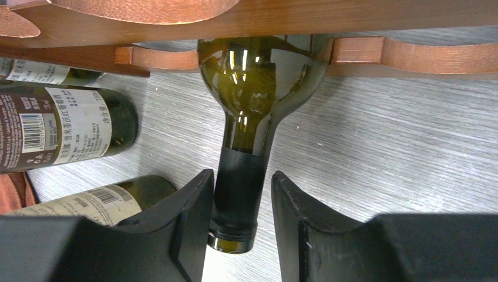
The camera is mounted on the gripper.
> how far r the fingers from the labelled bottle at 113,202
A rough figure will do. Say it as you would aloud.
twelve centimetres
